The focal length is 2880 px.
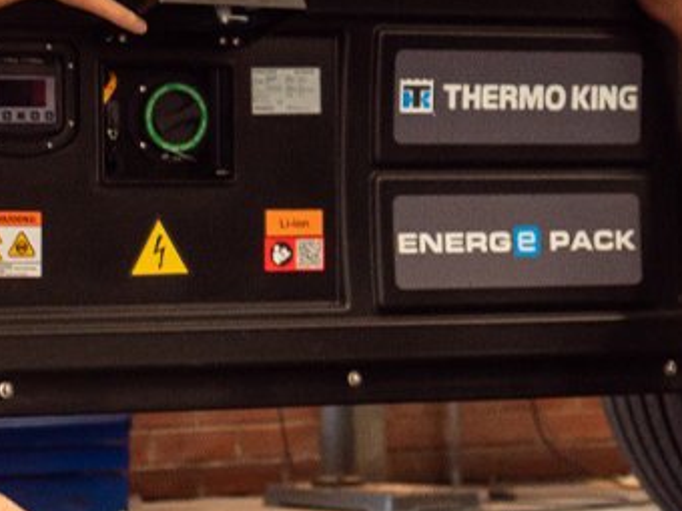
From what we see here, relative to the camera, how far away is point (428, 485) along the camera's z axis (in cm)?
867

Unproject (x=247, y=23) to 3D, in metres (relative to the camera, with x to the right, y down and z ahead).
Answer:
(-0.13, -0.33, 4.11)

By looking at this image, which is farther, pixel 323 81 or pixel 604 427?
pixel 604 427

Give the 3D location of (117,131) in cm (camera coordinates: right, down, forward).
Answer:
(-31, -17, 410)

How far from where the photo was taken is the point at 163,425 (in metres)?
8.49

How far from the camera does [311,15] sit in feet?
13.7

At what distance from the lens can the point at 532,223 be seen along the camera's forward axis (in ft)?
14.0

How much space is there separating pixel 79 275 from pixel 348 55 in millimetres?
508

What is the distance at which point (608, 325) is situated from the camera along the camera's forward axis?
170 inches

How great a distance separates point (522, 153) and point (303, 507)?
13.5ft

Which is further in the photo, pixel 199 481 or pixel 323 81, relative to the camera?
pixel 199 481

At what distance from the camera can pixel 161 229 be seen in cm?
412

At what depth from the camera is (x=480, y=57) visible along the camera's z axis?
14.0 feet

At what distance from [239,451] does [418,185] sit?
4.44 m

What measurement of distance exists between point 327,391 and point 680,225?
0.61m

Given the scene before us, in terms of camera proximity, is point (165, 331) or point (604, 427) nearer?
point (165, 331)

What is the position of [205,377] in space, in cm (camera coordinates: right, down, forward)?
(-19, 17, 413)

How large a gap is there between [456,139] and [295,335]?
1.26 feet

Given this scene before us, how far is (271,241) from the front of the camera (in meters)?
4.17

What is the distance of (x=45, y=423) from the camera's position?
24.9 feet

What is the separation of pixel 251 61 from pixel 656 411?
1642 millimetres
